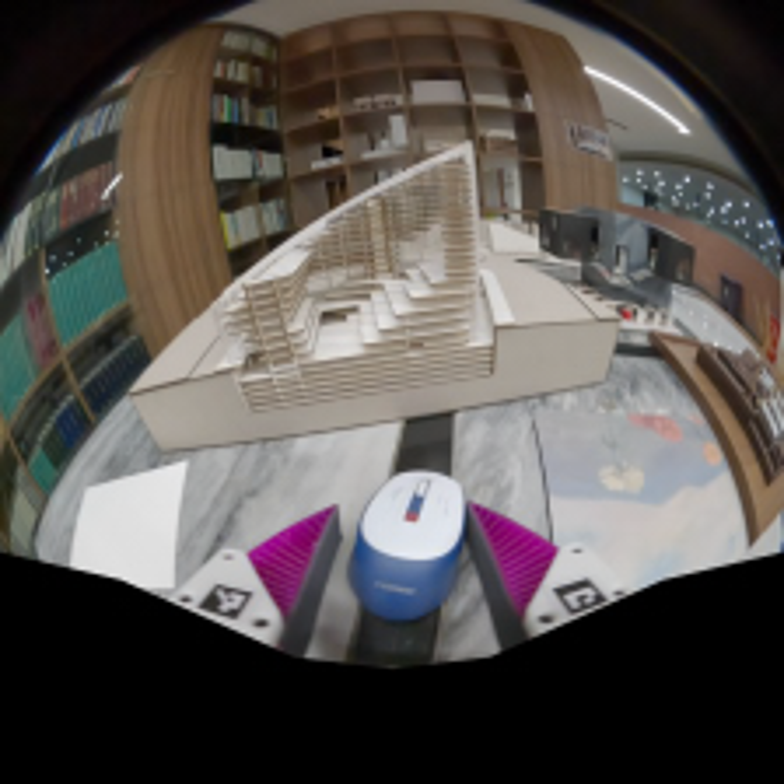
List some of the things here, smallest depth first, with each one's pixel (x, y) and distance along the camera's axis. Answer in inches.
- architectural model: [383, 295], 11.7 in
- black monitor: [561, 232], 18.2 in

